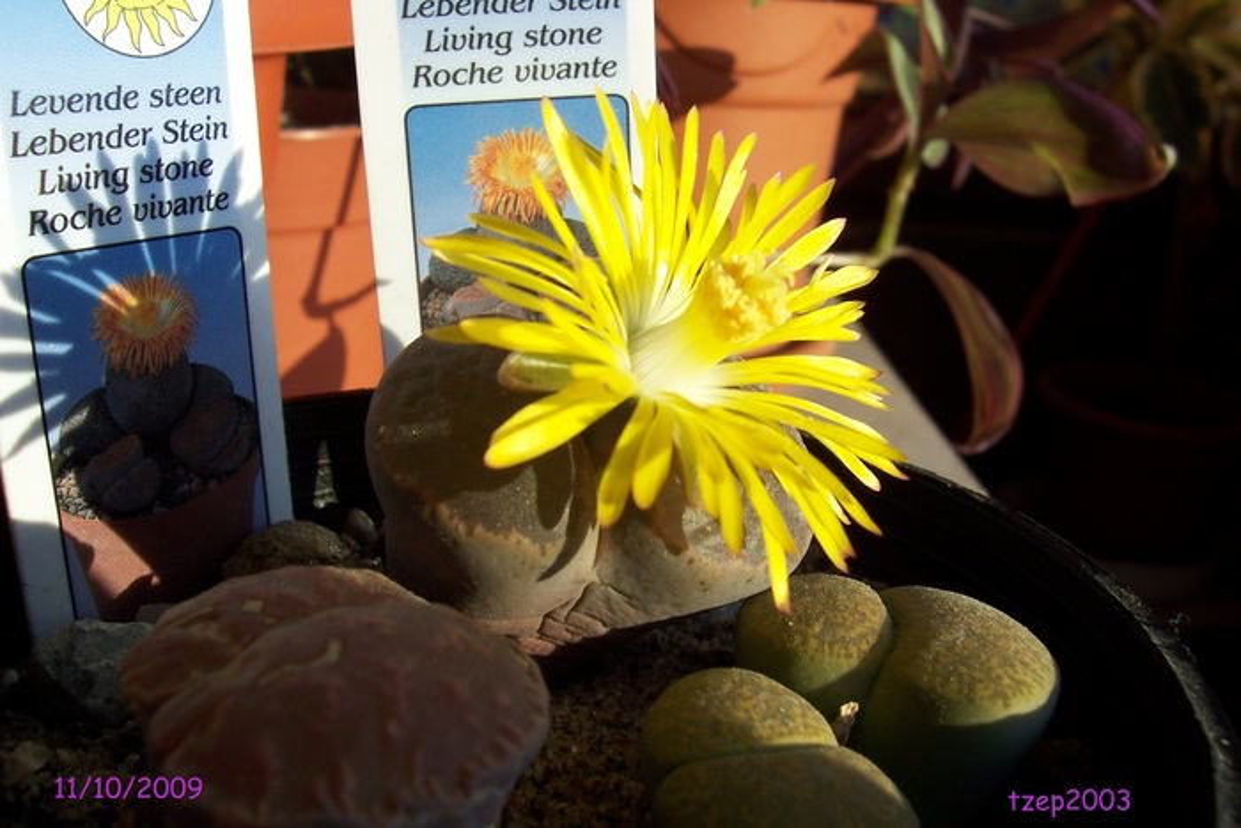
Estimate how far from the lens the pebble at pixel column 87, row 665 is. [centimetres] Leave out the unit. 16.0
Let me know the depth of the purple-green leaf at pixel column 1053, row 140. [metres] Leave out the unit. 0.220
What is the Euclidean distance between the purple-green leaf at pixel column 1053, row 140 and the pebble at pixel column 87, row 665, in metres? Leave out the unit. 0.130
